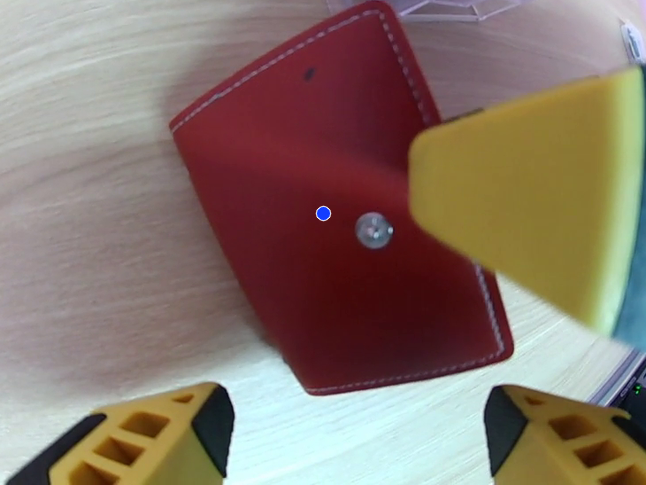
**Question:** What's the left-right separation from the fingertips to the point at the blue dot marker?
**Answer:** Just about 0.010 metres left.

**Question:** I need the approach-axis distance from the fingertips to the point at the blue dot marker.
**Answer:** Roughly 0.030 metres ahead of the tips.

